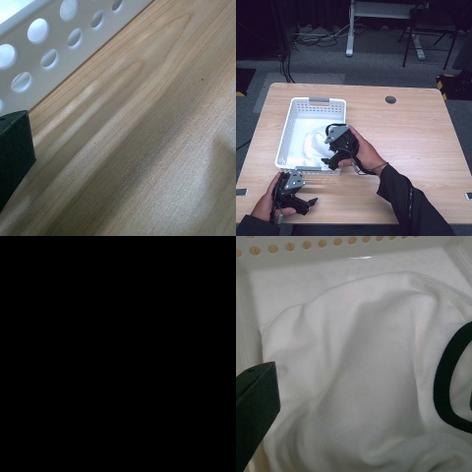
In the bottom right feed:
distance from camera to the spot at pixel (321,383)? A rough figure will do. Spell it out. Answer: thirteen centimetres
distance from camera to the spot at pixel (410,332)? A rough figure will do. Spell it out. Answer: twelve centimetres
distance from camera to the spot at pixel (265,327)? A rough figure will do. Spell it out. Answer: sixteen centimetres
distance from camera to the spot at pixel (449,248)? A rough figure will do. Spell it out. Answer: twenty-six centimetres
